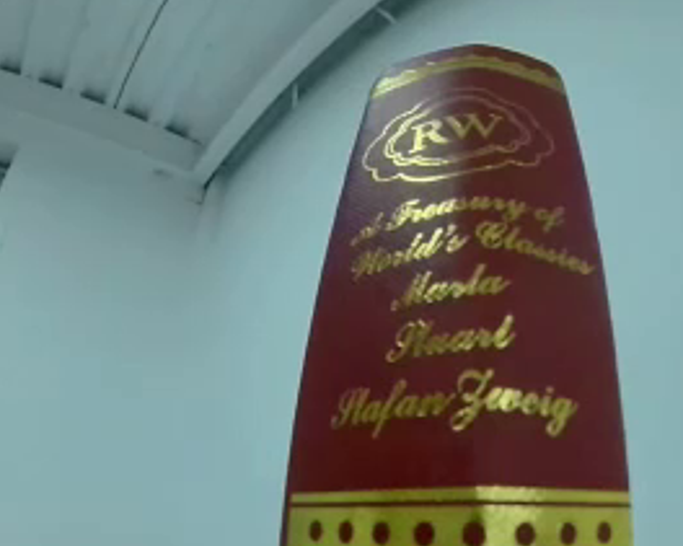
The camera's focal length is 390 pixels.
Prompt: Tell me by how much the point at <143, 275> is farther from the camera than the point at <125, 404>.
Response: About 0.32 m.

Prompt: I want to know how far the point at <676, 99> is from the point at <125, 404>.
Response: About 2.04 m.

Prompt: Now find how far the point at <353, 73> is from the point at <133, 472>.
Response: About 1.78 m.

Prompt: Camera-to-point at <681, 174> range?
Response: About 0.49 m.

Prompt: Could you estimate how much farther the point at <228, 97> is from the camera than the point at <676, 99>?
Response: About 1.53 m.

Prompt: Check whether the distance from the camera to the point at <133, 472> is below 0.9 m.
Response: No.

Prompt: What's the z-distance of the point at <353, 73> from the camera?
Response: About 1.56 m.

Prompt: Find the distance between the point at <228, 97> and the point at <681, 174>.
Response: About 2.03 m.

